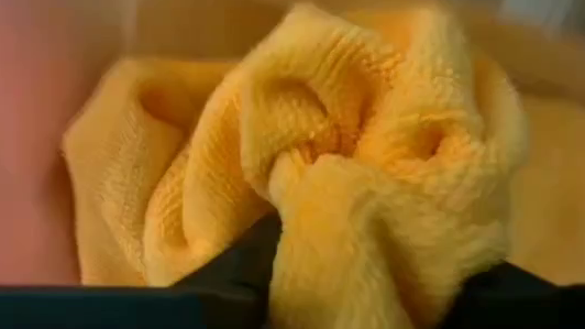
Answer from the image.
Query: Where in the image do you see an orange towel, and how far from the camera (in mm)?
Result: 339,193, 65 mm
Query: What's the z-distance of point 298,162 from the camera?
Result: Close to 79 mm.
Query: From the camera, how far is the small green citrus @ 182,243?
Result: No small green citrus in view, so I can't say.
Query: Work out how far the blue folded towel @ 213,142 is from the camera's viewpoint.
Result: There isn't a blue folded towel in this view.
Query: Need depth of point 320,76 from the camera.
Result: Approximately 79 mm.
